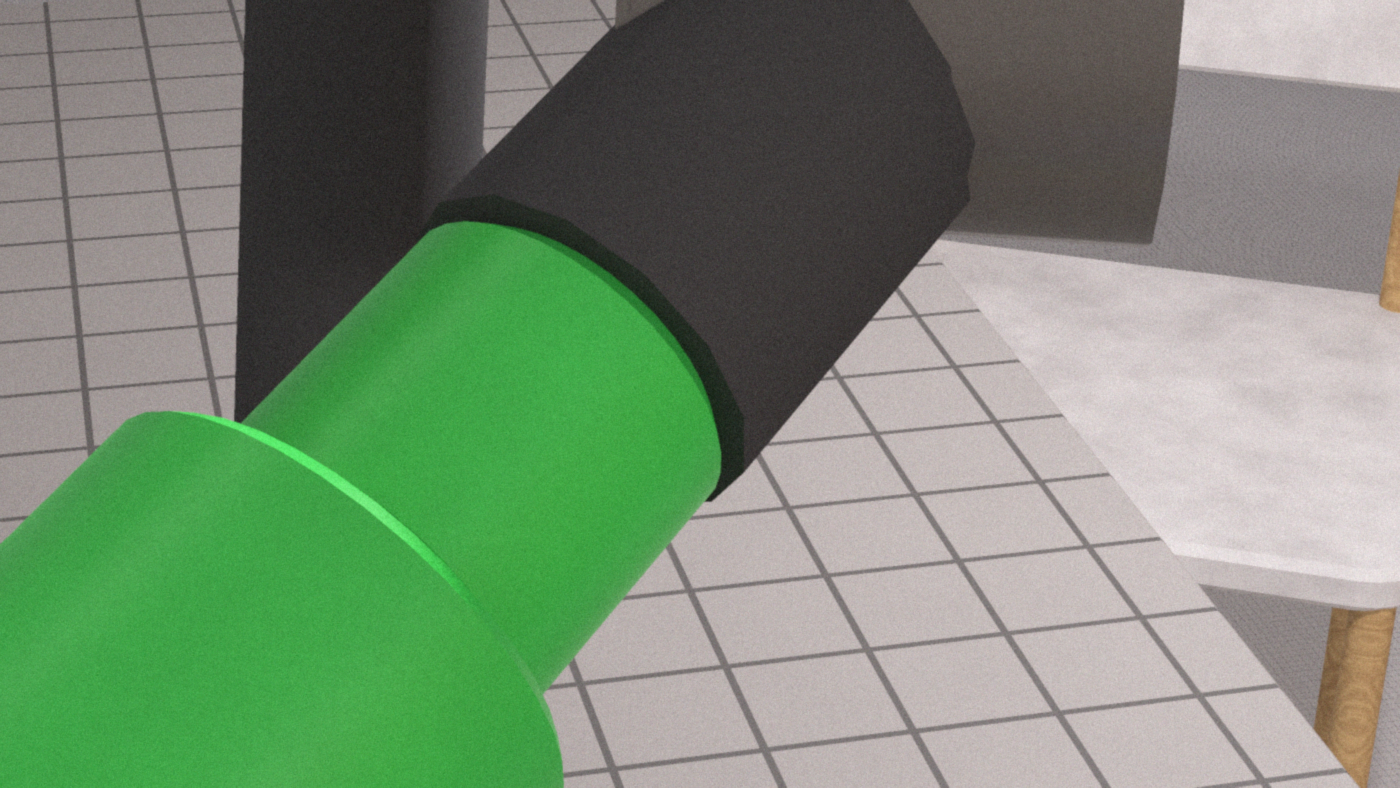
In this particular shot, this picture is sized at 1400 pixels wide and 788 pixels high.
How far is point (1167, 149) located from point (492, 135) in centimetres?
88.7

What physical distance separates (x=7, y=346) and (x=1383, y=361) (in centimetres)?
114.6

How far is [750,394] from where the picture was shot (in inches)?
11.51

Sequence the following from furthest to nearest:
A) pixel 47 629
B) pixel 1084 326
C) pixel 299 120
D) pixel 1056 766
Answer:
pixel 1084 326
pixel 1056 766
pixel 299 120
pixel 47 629

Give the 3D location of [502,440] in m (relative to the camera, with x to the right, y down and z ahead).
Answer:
(-0.020, 0.005, 0.273)

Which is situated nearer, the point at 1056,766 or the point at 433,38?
the point at 433,38

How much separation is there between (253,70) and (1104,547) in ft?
1.46

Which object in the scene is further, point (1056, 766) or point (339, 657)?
point (1056, 766)

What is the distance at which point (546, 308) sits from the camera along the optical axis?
28.1 centimetres

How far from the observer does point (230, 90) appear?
1.23 meters

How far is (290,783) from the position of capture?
24.5 centimetres

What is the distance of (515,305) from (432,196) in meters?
0.22

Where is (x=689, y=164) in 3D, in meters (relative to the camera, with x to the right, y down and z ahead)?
(-0.001, -0.025, 0.292)

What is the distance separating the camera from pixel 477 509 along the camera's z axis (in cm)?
27.0

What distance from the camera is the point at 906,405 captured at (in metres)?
0.96

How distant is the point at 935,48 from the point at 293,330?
8.64 inches

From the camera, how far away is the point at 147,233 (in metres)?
1.08

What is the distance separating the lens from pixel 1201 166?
3.41 metres

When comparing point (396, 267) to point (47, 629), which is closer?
point (47, 629)

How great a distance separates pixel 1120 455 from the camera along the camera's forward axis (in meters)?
1.73

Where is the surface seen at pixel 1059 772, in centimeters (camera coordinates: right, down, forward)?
(10.2, 10.8, 75.9)

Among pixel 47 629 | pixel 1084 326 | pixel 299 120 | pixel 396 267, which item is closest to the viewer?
pixel 47 629

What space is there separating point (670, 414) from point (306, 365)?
3.9cm
